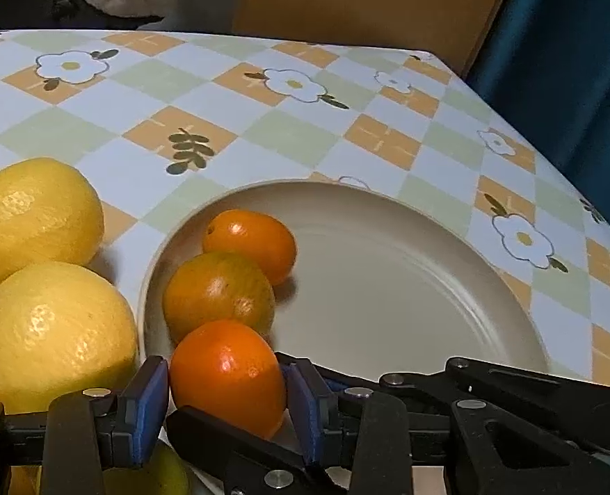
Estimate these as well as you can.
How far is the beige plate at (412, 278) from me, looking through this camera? 27.8 centimeters
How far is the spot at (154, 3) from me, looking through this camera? 72.5 centimeters
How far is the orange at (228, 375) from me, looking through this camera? 14.4 centimeters
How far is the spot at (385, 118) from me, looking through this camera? 42.5 centimeters
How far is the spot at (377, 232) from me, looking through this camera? 28.6 centimeters
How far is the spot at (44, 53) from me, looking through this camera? 34.7 centimeters
